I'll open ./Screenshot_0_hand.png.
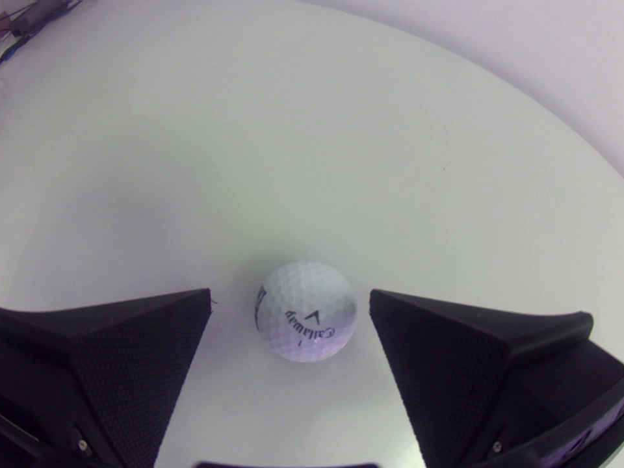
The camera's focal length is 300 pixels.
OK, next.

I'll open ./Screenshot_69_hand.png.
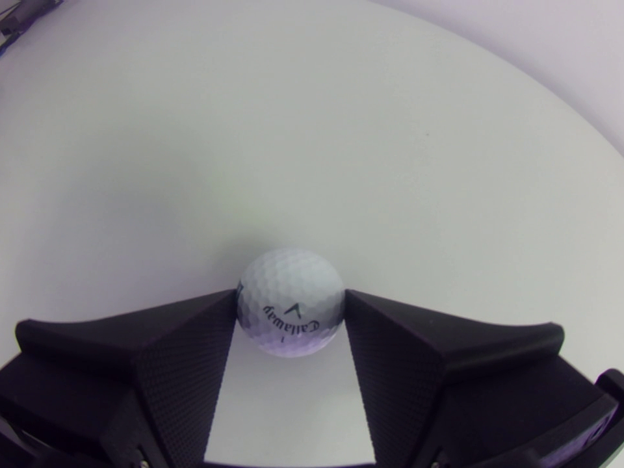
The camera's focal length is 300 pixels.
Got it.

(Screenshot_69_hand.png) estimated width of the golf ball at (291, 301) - 2 inches
